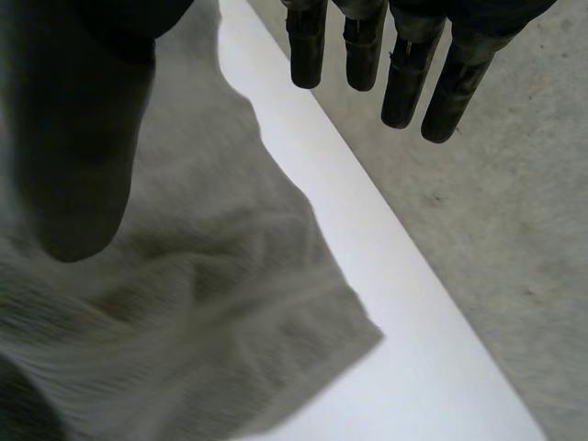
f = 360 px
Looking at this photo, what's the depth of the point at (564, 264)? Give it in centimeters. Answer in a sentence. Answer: The depth of the point at (564, 264) is 53.8 centimeters.
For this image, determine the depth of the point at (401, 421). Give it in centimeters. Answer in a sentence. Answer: The z-distance from the camera to the point at (401, 421) is 36.0 centimeters.
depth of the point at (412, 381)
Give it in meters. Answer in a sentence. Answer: Relative to the camera, the point at (412, 381) sits at a depth of 0.415 meters.
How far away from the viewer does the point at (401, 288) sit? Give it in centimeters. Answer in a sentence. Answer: Relative to the camera, the point at (401, 288) sits at a depth of 53.5 centimeters.
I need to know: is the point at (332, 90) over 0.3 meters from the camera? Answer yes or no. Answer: yes
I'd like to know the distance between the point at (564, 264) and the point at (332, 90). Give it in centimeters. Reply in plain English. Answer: Straight-line distance, the point at (564, 264) to the point at (332, 90): 49.2 centimeters.
